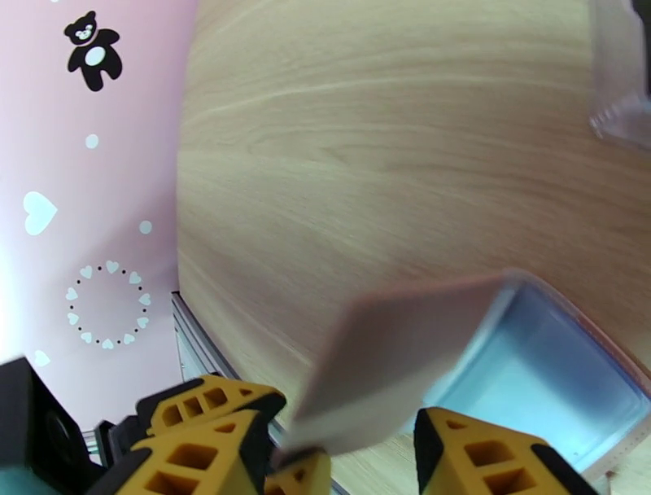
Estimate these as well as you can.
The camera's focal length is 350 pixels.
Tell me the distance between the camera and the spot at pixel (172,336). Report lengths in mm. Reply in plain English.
Close to 582 mm.
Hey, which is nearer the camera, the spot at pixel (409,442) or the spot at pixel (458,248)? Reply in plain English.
The spot at pixel (458,248) is closest.
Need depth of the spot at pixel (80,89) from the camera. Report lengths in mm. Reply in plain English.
The depth is 343 mm.
